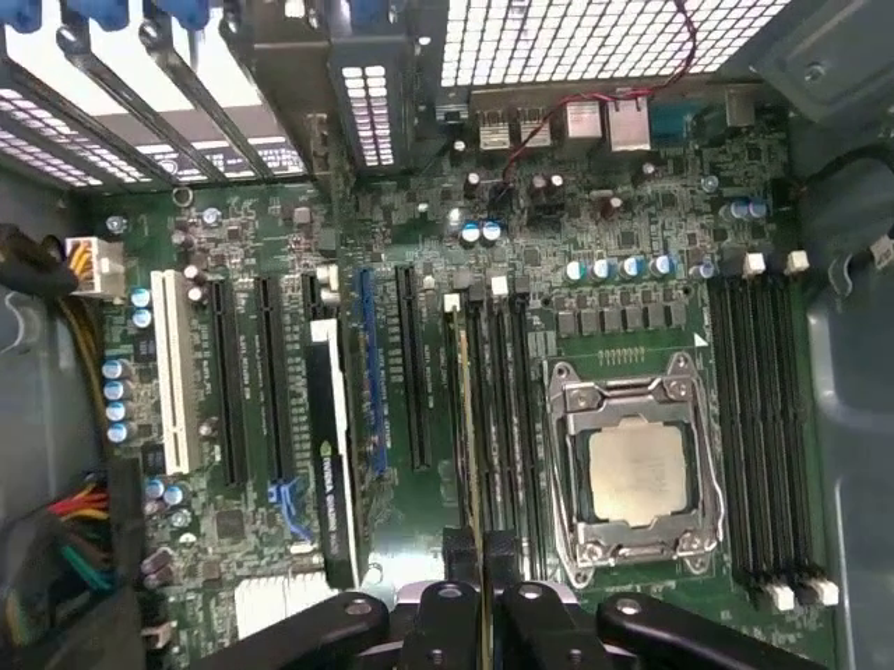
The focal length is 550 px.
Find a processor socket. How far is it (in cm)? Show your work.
Pixel: (637, 468)
Edge pixels: (623, 379), (644, 561)
Span in the image = √((644 - 623)² + (561 - 379)²) = 183 px
True span ≈ 8.3 cm
Distance from the camera = focal length · true span / span in the image = 550 · 8.3 / 183 = 24.9 cm
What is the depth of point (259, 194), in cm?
24.7
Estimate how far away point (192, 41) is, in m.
0.141
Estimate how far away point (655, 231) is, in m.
0.256
